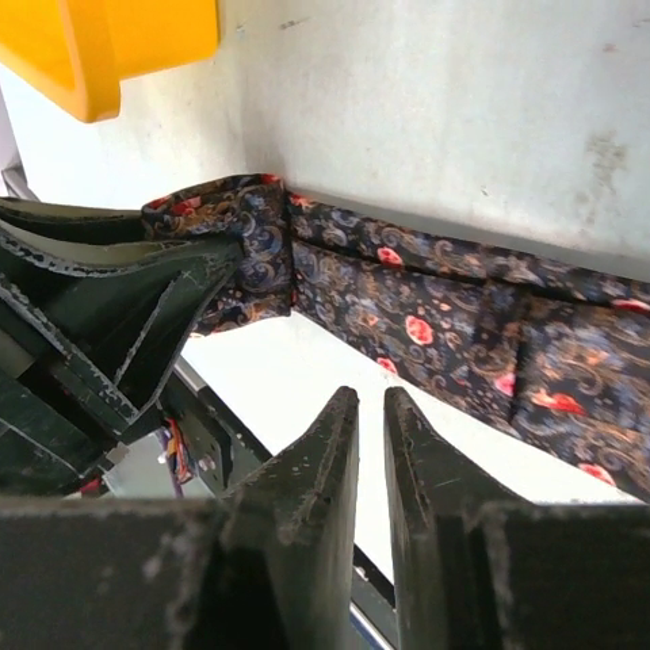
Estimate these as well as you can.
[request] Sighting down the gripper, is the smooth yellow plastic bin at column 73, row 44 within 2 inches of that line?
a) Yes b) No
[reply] b
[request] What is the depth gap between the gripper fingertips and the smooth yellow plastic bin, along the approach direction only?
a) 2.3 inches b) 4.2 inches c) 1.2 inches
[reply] b
